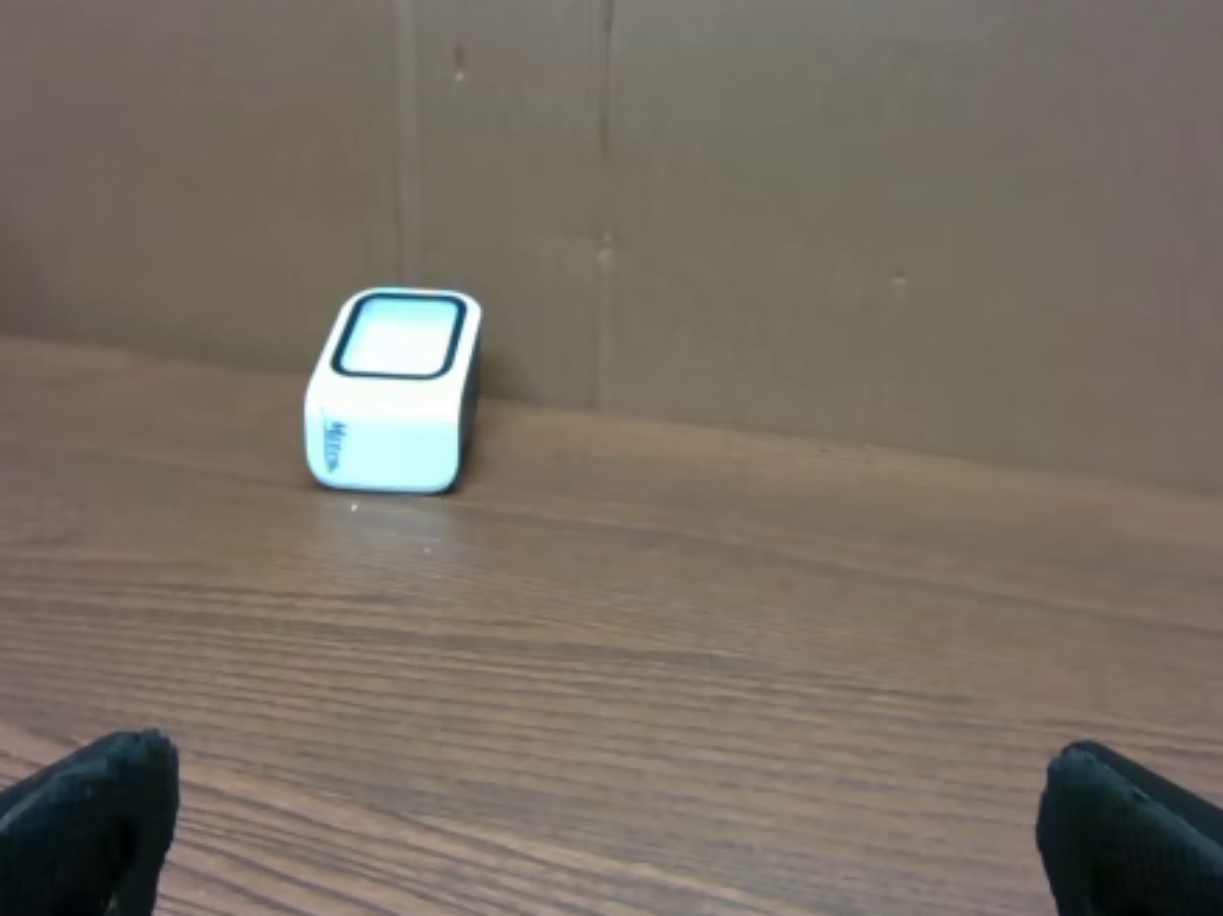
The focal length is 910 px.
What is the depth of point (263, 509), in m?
0.513
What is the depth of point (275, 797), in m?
0.325
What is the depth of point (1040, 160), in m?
0.528
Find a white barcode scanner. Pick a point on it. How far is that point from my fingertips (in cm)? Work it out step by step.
Where the fingertips would meet: at (609, 784), depth ≈ 9.5 cm
White barcode scanner: at (392, 383), depth ≈ 52.4 cm
Forward = object depth − fingertip depth = 52.4 − 9.5 = 42.9 cm
Right of the fingertips ≈ -12.6 cm
Down from the fingertips ≈ -7.4 cm
Distance = √(forward² + right² + down²) = √(42.9² + (-12.6)² + (-7.4)²) = 45.3 cm
